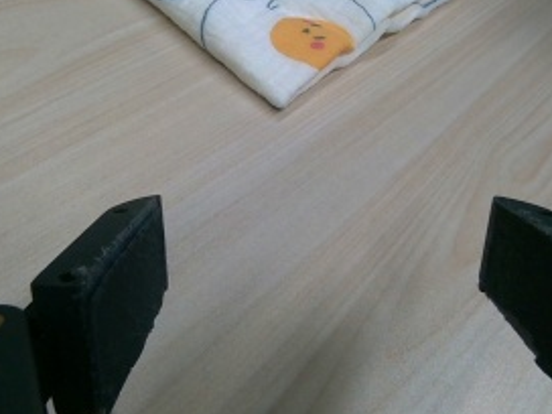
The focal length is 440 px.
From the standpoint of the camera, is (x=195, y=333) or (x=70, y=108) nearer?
(x=195, y=333)

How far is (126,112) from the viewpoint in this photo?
161 mm

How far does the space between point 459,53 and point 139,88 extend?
15.4 cm

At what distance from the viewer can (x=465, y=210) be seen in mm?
164

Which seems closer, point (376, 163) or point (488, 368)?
point (488, 368)

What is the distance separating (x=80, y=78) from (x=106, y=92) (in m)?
0.012

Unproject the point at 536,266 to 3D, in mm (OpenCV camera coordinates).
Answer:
(47, 11, 79)

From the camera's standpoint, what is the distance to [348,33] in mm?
190

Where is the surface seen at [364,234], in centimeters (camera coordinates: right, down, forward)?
(3.0, 0.9, 15.1)

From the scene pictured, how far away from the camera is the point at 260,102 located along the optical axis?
0.574ft

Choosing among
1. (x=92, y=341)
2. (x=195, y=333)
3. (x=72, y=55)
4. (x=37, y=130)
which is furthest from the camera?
(x=72, y=55)

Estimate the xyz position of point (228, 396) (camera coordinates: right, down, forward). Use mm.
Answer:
(-13, 50, 118)

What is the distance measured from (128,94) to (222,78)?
0.037 metres

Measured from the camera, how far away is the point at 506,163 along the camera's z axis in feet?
0.589

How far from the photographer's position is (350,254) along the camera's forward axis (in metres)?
0.146

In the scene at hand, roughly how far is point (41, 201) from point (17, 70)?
60 millimetres

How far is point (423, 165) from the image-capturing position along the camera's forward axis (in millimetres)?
172

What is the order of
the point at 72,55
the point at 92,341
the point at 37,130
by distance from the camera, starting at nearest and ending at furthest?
the point at 92,341 < the point at 37,130 < the point at 72,55

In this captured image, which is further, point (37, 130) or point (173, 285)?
point (37, 130)

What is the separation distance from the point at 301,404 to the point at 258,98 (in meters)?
0.113

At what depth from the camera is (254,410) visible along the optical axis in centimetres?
11.7

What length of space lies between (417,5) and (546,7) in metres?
0.098

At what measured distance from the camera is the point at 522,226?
0.082m
